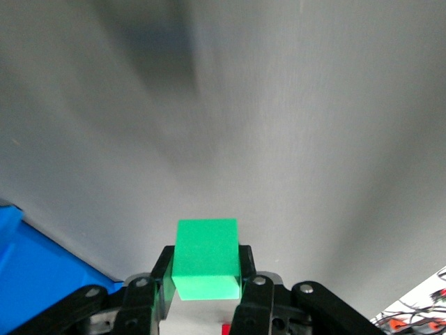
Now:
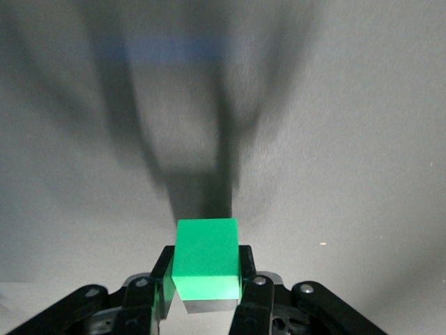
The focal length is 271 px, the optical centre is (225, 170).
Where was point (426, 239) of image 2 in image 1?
[323, 257]
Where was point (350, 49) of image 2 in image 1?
[250, 220]
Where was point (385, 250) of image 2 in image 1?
[307, 262]
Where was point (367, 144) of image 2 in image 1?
[271, 235]
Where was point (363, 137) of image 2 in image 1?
[269, 234]
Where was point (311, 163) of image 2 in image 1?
[253, 241]
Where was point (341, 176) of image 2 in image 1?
[268, 243]
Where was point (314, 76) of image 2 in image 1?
[242, 225]
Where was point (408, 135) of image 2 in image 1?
[285, 232]
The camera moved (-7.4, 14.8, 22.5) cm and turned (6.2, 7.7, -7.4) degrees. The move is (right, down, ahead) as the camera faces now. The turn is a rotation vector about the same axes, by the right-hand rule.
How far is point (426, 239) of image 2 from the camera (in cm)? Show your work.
Same point in image 1: (323, 257)
Lens distortion: small
Without the rotation = (323, 257) rotated by (-6.2, -7.7, 7.4) degrees = (273, 297)
Shift in x = 273 − 426 = -153 px
Pixels from centre = 273 − 225 = 48 px
Depth = (focal length × move right − pixels from centre × move ahead) / shift = (271 × (-7.4) − 48 × 22.5) / (-153) = (-2005.4 − 1080) / (-153) = -3085.4 / (-153) = 20.2 cm
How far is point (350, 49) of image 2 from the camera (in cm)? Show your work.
Same point in image 1: (250, 220)
Lens distortion: small
Without the rotation = (250, 220) rotated by (-6.2, -7.7, 7.4) degrees = (205, 251)
Shift in y = 251 − 49 = 202 px
Pixels from centre = 251 − 170 = 81 px
Depth = (focal length × move down − pixels from centre × move ahead) / shift = (271 × 14.8 − 81 × 22.5) / 202 = (4010.8 − 1822.5) / 202 = 2188.3 / 202 = 10.8 cm
